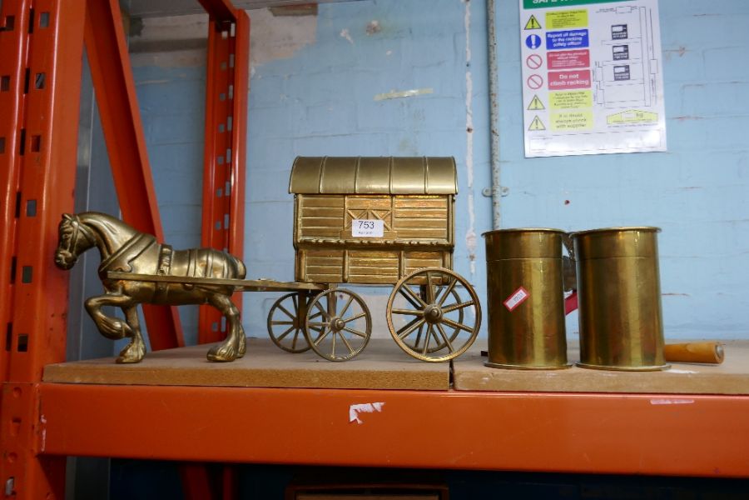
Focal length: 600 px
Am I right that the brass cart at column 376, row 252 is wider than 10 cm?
Yes
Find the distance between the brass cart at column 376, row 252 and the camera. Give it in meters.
0.786
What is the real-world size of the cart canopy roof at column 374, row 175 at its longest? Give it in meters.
0.217
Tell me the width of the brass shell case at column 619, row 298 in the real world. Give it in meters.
0.087
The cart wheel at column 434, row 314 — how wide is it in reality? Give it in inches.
4.8
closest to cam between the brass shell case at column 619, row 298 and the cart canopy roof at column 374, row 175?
brass shell case
